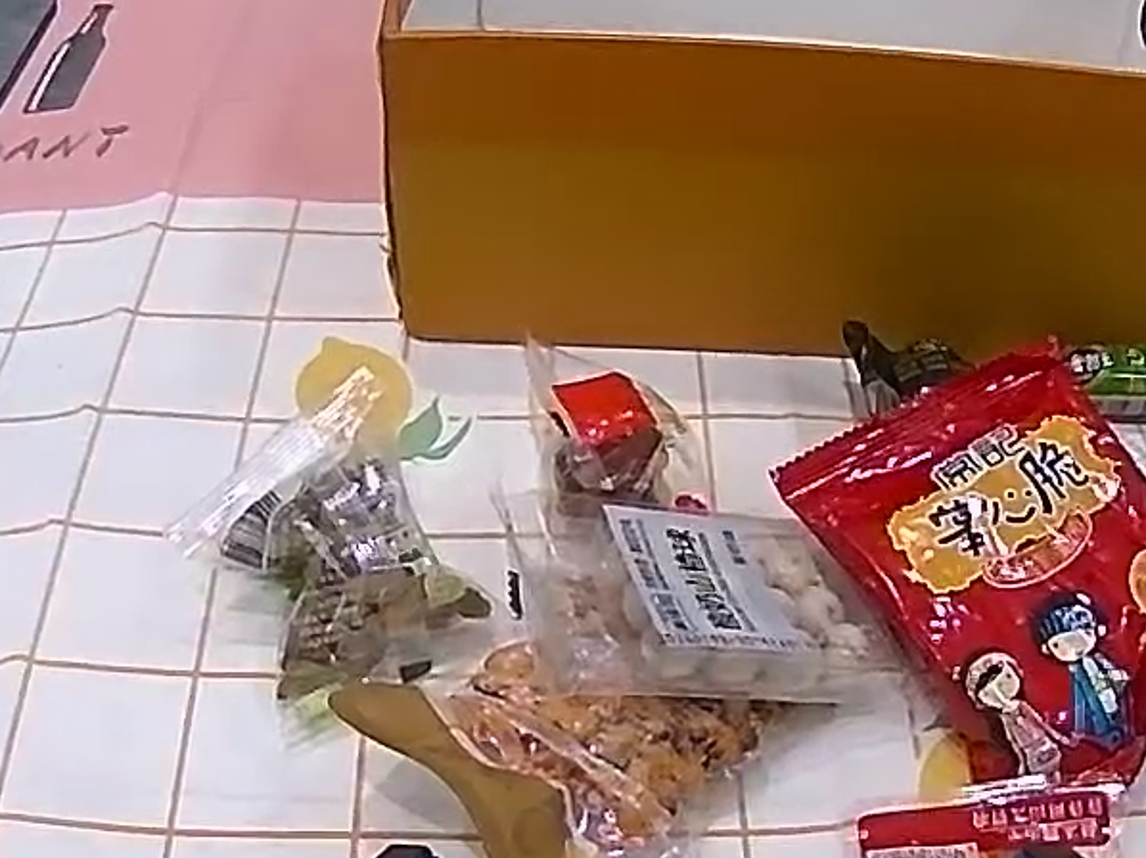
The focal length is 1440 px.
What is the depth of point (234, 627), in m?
0.38
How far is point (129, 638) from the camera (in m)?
0.37
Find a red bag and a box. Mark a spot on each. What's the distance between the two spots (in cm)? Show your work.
Red bag: pixel (999, 521), depth ≈ 37.5 cm
Box: pixel (711, 71), depth ≈ 38.8 cm
Difference in the image plane ≈ 14.8 cm
Depth difference = 38.8 − 37.5 = 1.3 cm
Total distance = √(difference in the image plane² + depth difference²) = √(14.8² + 1.3²) = 14.9 cm
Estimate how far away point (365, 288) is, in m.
0.48
